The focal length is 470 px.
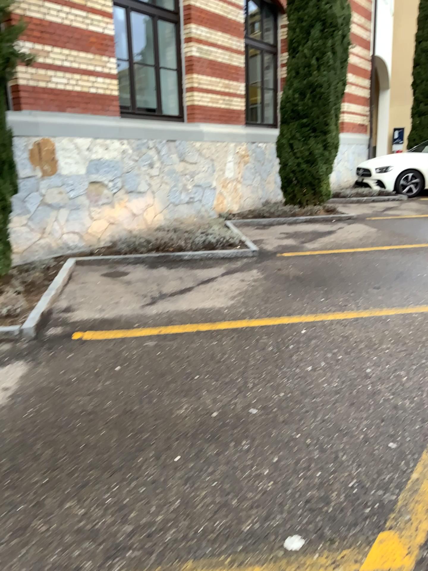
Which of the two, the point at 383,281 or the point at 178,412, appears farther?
the point at 383,281

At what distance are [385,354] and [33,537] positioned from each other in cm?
232

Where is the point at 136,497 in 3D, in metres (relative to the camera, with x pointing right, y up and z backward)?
(-0.32, -0.90, -1.96)

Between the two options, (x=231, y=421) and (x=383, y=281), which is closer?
(x=231, y=421)

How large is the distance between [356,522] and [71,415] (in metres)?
1.54

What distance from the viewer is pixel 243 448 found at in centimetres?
226

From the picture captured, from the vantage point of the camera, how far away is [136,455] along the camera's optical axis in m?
2.23

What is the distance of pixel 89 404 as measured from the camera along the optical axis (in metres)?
2.69

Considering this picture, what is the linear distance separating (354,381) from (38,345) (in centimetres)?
224

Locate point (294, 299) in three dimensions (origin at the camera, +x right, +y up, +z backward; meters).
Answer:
(0.74, -0.18, -4.35)

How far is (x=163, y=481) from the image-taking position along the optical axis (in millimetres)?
2043

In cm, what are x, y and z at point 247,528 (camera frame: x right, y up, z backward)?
(13, -94, -178)

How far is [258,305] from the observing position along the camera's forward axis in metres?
4.22

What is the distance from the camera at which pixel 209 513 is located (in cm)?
187

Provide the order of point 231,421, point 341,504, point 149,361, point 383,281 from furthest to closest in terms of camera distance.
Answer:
1. point 383,281
2. point 149,361
3. point 231,421
4. point 341,504

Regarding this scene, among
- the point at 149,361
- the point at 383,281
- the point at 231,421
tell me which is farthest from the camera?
the point at 383,281

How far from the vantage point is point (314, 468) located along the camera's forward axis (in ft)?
6.90

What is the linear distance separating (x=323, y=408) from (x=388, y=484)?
0.63 m

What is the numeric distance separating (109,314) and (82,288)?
764 millimetres

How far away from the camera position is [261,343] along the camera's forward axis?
345 centimetres

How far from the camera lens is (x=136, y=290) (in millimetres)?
4699

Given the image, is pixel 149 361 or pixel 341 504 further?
pixel 149 361

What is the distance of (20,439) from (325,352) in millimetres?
1956
